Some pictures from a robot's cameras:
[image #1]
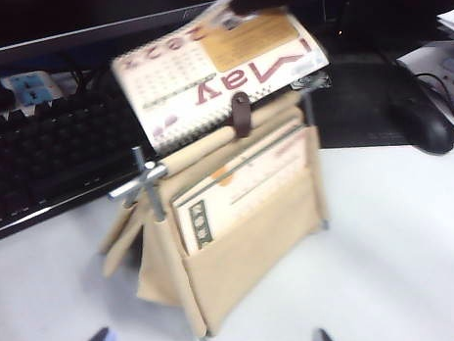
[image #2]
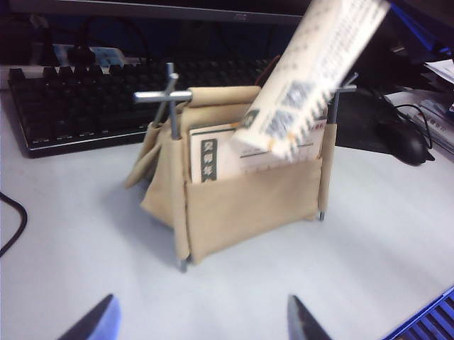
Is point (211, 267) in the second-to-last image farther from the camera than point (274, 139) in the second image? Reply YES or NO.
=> YES
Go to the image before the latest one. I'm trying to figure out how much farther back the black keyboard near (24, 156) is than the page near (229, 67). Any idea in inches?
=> 4.6
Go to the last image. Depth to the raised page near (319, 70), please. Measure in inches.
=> 8.4
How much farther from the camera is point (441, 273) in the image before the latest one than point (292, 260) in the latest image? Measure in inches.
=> 4.5
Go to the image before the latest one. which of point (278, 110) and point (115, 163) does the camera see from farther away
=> point (115, 163)
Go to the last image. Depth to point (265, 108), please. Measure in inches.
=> 9.0
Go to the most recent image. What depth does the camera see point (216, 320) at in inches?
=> 10.6
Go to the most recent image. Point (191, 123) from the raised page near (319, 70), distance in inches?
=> 3.9
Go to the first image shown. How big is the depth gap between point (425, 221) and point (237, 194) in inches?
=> 6.0
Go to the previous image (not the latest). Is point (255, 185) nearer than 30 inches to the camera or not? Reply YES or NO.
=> YES
